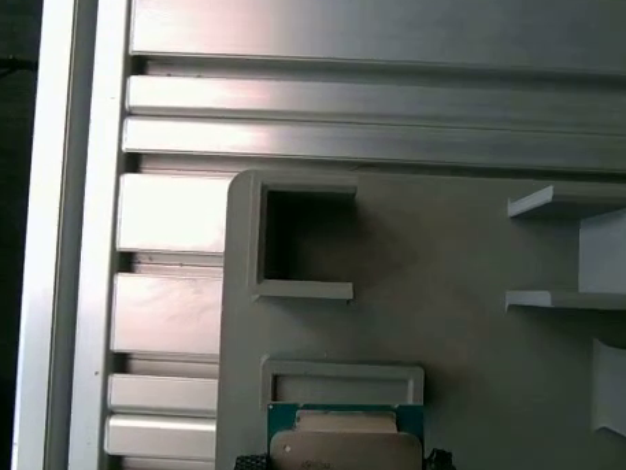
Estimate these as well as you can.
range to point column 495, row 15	9 inches.
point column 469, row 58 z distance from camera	9 inches.
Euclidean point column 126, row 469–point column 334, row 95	7 inches.
